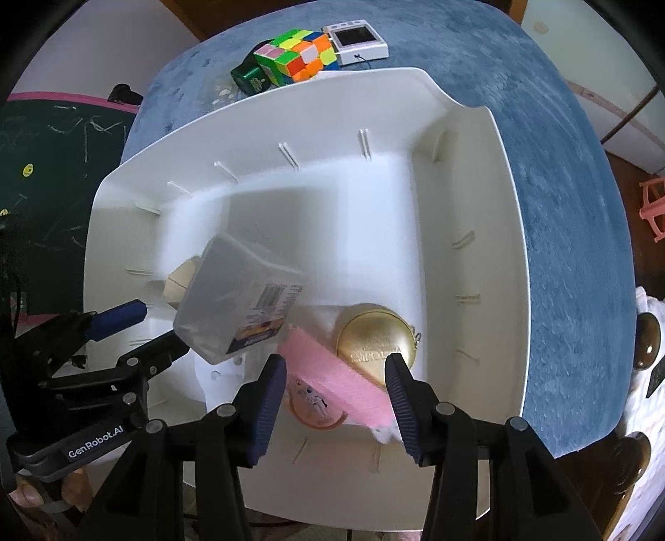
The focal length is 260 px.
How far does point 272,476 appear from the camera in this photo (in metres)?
0.14

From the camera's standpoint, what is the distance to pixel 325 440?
0.586 ft

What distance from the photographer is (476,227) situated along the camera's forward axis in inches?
4.94

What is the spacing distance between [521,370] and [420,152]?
0.16 m

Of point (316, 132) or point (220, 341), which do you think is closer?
point (220, 341)

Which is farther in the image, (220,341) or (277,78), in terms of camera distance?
(277,78)

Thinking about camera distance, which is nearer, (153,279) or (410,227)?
(410,227)

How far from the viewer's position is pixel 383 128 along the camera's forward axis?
14.4 cm

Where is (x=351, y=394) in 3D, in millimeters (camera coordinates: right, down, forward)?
(9, 60, 146)

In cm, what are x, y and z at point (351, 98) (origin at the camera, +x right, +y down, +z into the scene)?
(0.9, -11.1, 11.5)

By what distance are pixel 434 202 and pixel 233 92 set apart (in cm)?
25.8

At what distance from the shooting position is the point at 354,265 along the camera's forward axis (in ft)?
0.59

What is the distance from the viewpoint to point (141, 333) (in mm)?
209

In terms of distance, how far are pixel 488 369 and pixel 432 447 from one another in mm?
76

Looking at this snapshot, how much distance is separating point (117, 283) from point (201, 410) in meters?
0.15

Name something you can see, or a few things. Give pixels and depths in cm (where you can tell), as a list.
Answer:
- blue plush-covered table [560, 145]
- pinkish screen [357, 40]
- round gold tin [376, 337]: 16.0 cm
- round pink-rimmed container [315, 406]: 16.4 cm
- pink ridged rectangular block [332, 374]: 15.0 cm
- white plastic storage bin [477, 175]: 11.1 cm

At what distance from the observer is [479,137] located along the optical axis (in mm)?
97

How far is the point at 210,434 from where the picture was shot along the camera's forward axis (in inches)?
2.39
